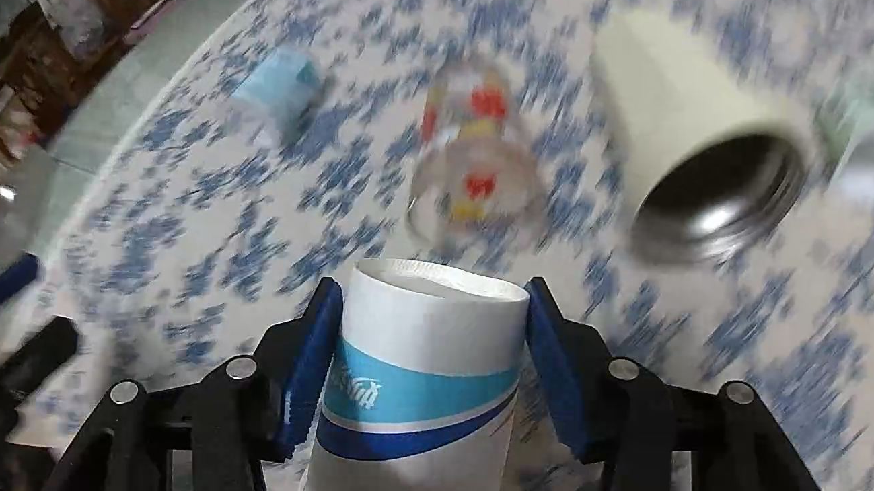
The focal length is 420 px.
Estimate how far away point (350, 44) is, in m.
0.388
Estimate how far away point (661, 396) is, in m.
0.065
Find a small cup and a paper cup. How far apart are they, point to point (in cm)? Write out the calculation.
Small cup: at (476, 171), depth ≈ 17.5 cm
Paper cup: at (402, 480), depth ≈ 8.7 cm
Difference in the image plane ≈ 8.6 cm
Depth difference = 17.5 - 8.7 = 8.8 cm
Straight-line distance = √(difference in the image plane² + depth difference²) = √(8.6² + 8.8²) = 12.3 cm
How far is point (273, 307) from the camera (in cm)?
22.4
